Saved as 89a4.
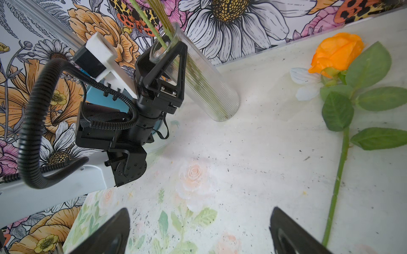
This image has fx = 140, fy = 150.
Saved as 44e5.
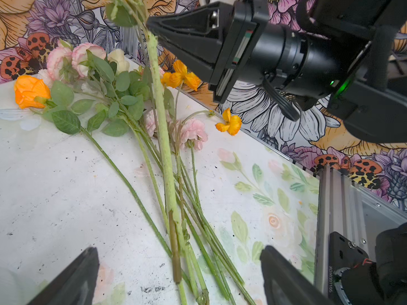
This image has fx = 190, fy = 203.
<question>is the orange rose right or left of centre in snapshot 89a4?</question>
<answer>right</answer>
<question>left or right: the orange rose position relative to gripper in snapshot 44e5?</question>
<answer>left</answer>
